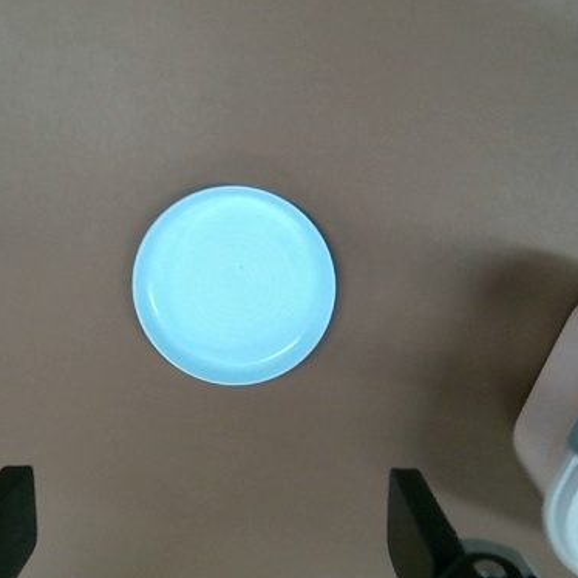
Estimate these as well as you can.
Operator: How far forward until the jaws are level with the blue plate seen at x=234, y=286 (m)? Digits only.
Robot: 0.402
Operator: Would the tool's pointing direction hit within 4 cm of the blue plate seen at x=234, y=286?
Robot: Yes
